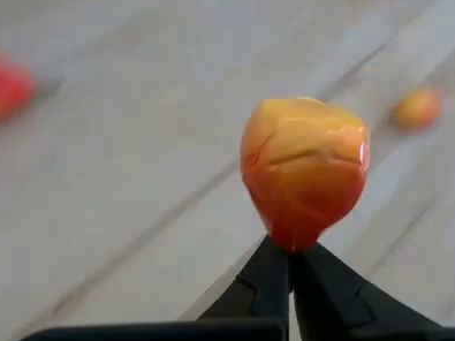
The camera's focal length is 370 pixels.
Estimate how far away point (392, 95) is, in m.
0.310
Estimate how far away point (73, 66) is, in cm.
21.4
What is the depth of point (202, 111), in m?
0.240
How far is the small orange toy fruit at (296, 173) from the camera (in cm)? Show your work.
Actual size ≈ 2.9 cm
Opposite edges: (241, 173), (366, 173)
Size in pixels = 366 - 241 = 125 px
Distance = focal length × actual size / size in pixels = 370 × 2.9 / 125 = 8.6 cm
